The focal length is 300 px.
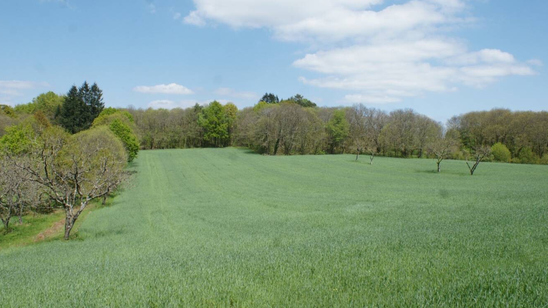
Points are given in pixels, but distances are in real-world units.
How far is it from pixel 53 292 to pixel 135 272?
5.68ft

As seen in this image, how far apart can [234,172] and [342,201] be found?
30.9 meters

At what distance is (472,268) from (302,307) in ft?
11.8

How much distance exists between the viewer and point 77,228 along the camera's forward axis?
77.2 ft

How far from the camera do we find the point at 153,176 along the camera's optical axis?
52.5 meters

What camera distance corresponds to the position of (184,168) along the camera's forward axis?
6076 cm

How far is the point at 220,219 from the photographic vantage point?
2124cm

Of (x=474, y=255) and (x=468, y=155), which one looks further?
(x=468, y=155)

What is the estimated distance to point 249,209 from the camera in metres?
25.8

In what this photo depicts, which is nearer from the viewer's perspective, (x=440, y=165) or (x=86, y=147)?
(x=86, y=147)

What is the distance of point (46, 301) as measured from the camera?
16.8 feet

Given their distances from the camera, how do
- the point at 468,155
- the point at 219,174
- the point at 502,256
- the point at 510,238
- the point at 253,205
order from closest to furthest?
the point at 502,256 < the point at 510,238 < the point at 253,205 < the point at 219,174 < the point at 468,155

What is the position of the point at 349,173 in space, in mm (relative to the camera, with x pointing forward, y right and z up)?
(49336, 12331, -3130)

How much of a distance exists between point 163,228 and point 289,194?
15695 millimetres

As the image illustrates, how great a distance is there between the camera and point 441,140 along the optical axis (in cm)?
6923

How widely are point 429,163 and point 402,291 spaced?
62.4m

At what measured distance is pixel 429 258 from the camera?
6.67m

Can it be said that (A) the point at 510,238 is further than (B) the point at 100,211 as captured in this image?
No

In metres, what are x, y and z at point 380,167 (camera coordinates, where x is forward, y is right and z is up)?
(54.31, 19.12, -2.48)

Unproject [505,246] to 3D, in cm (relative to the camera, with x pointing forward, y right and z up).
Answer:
(730, 563, -224)

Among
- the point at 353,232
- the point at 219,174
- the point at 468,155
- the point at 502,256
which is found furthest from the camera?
the point at 468,155

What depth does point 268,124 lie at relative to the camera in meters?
78.5

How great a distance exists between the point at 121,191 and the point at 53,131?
36.8 ft
